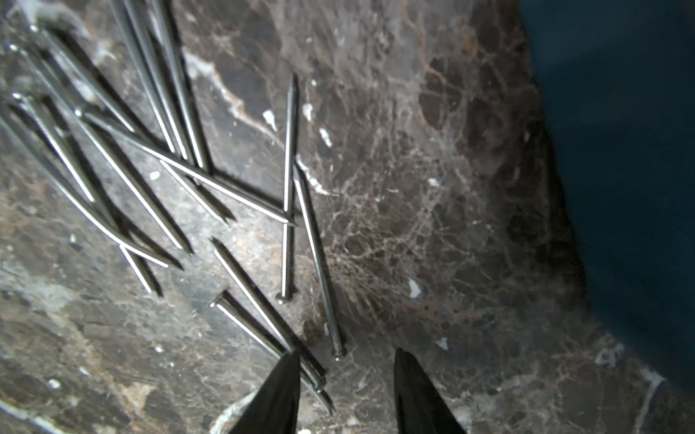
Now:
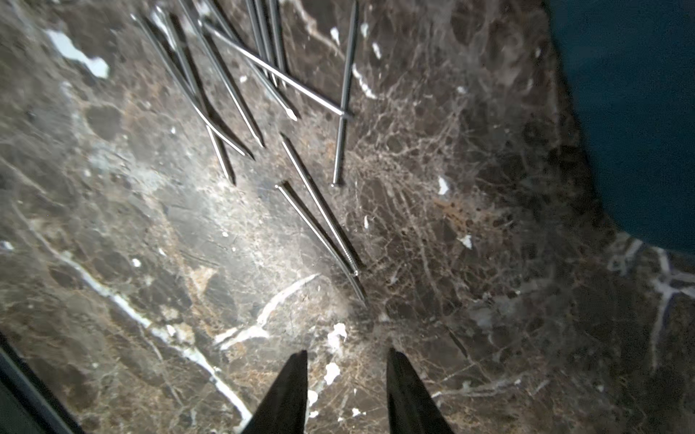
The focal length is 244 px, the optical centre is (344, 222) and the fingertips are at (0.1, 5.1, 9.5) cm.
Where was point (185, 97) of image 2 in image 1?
[74, 201]
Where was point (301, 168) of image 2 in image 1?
[241, 277]
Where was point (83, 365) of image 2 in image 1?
out of view
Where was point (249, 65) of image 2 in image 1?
[157, 159]
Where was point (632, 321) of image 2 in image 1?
[618, 408]
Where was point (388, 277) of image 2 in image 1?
[356, 383]
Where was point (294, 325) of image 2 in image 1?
out of view
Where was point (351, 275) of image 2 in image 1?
[312, 386]
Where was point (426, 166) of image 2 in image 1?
[394, 269]
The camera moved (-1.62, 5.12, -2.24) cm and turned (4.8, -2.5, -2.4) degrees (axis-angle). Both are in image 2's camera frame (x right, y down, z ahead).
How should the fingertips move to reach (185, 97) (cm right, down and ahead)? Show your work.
Match in image 1: (74, 201)
Lens distortion: small
With the camera's turn undone = (74, 201) rotated by (-4.8, 2.5, 2.4) degrees = (99, 211)
Disparity in y = 211 − 97 = 114 px
Pixels from centre = 211 − 222 = -11 px
Depth = (focal length × move down − pixels from centre × move ahead) ÷ disparity = (244 × 5.12 − (-11) × (-2.24)) ÷ 114 = (1249.28 − 24.64) ÷ 114 = 1224.64 ÷ 114 = 10.7 cm
Right of the camera ≈ -6.9 cm
Down from the camera ≈ -5.2 cm
Offset = (right, down, depth) − fingertips = (-6.9, -5.2, 10.7) − (0.1, 5.1, 9.5) = (-7.0, -10.3, 1.2) cm
Between the fingers? no
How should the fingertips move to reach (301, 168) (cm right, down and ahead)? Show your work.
Match in image 1: (241, 277)
Lens distortion: small
With the camera's turn undone = (241, 277) rotated by (-4.8, 2.5, 2.4) degrees = (249, 294)
Disparity in y = 294 − 168 = 126 px
Pixels from centre = 294 − 222 = 72 px
Depth = (focal length × move down − pixels from centre × move ahead) ÷ disparity = (244 × 5.12 − 72 × (-2.24)) ÷ 126 = (1249.28 − (-161.28)) ÷ 126 = 1410.56 ÷ 126 = 11.2 cm
Right of the camera ≈ -1.9 cm
Down from the camera ≈ -2.3 cm
Offset = (right, down, depth) − fingertips = (-1.9, -2.3, 11.2) − (0.1, 5.1, 9.5) = (-2.0, -7.4, 1.7) cm
Between the fingers? no
